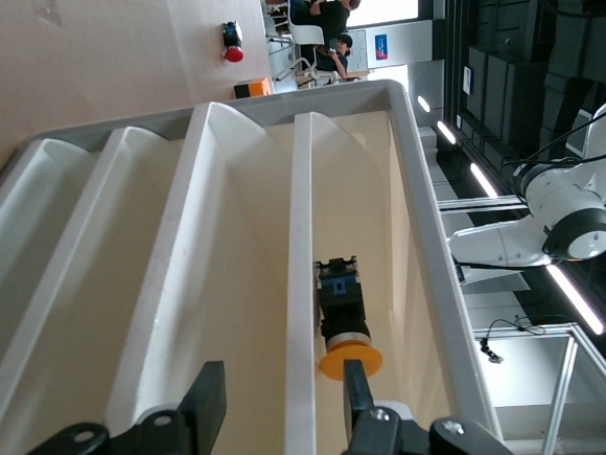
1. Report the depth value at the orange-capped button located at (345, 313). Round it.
About 23 centimeters
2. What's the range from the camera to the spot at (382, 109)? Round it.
About 28 centimeters
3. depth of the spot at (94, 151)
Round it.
About 32 centimeters
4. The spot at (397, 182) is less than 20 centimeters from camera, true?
Nope
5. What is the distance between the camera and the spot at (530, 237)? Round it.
About 62 centimeters
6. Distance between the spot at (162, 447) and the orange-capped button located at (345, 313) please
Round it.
About 14 centimeters
